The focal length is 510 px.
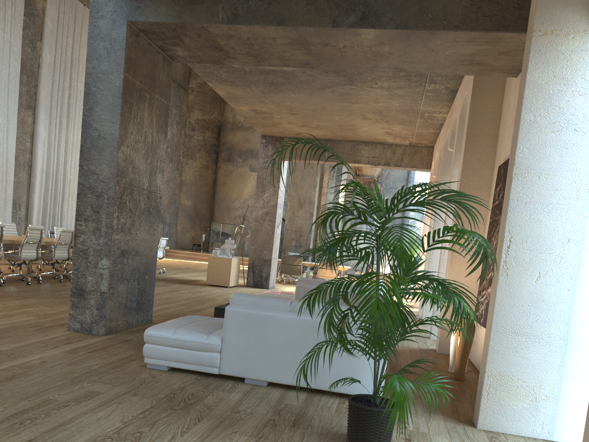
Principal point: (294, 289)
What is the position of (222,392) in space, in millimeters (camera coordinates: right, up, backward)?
(-547, -790, -3864)

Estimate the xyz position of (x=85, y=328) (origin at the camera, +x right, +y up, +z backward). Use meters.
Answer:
(-2.26, -0.42, -5.46)

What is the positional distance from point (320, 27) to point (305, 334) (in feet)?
9.73

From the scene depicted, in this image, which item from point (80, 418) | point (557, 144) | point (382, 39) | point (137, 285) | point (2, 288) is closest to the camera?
point (80, 418)

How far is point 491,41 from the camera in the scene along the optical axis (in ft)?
15.5

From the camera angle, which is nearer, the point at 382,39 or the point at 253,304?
the point at 253,304

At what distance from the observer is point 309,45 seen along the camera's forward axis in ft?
17.3

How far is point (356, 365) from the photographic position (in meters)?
4.00

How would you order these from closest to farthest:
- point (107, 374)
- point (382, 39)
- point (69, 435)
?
point (69, 435) → point (107, 374) → point (382, 39)

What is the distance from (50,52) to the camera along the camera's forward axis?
53.0 feet

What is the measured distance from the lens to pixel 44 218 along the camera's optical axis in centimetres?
1680

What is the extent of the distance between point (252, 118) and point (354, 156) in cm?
277

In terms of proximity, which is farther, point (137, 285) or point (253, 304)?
point (137, 285)

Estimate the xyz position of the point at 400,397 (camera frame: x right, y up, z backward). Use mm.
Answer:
(566, -579, -2695)

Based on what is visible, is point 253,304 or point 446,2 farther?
point 446,2

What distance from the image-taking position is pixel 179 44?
5633 mm

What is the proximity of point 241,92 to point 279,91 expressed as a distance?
767 mm

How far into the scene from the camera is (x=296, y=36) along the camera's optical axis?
16.7 feet

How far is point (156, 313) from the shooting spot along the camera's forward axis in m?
7.24

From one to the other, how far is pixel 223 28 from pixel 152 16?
28.8 inches

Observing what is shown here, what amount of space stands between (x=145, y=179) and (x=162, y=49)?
1.50 meters

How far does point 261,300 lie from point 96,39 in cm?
336

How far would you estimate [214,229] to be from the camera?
127ft
